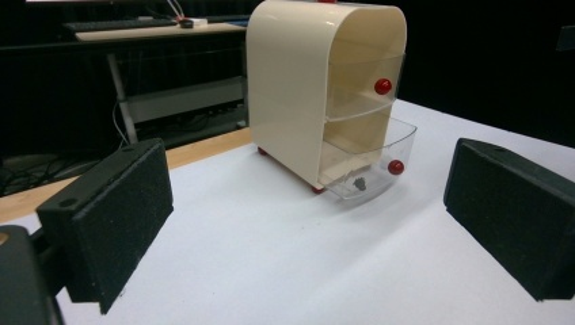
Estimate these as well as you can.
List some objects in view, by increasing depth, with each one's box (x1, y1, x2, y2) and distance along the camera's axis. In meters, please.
1. cream plastic drawer cabinet: [247, 0, 416, 198]; 0.293 m
2. black keyboard: [64, 19, 178, 32]; 1.363 m
3. black keyboard: [205, 15, 251, 23]; 1.658 m

